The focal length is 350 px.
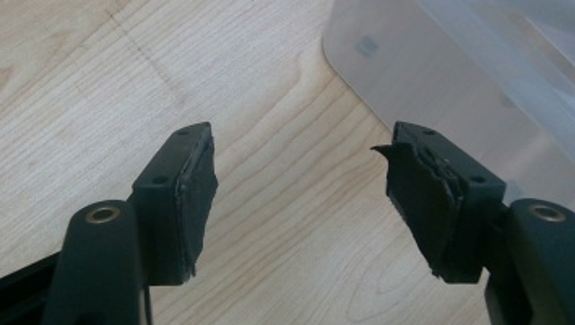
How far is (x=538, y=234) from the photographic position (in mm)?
67

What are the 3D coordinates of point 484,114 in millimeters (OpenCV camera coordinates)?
(77, -19, 138)

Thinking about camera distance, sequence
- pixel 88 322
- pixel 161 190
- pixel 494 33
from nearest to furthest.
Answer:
pixel 88 322 → pixel 161 190 → pixel 494 33

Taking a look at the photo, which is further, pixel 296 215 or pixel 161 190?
pixel 296 215

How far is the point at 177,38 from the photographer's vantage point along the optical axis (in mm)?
204

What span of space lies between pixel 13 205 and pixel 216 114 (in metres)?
0.116

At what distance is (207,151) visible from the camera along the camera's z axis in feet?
0.328

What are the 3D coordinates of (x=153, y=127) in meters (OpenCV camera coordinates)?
(-0.075, -0.020, 0.194)

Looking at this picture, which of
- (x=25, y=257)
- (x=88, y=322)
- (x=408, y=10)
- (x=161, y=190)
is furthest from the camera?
(x=25, y=257)

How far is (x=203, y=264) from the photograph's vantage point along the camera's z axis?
7.26 inches

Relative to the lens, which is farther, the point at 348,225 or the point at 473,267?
the point at 348,225

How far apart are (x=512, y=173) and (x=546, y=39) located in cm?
13.8

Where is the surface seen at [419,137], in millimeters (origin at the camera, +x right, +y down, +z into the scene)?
(37, -7, 100)

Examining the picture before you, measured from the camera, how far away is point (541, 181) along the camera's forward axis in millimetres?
139

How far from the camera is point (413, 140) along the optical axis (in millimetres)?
101

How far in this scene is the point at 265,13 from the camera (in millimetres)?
212

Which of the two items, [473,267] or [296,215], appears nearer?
[473,267]

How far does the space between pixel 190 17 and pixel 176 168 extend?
0.155 metres

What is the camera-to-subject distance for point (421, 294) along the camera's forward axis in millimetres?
193

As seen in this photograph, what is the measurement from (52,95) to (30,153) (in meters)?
0.034

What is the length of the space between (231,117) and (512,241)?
0.506 feet

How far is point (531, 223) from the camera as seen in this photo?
0.228ft
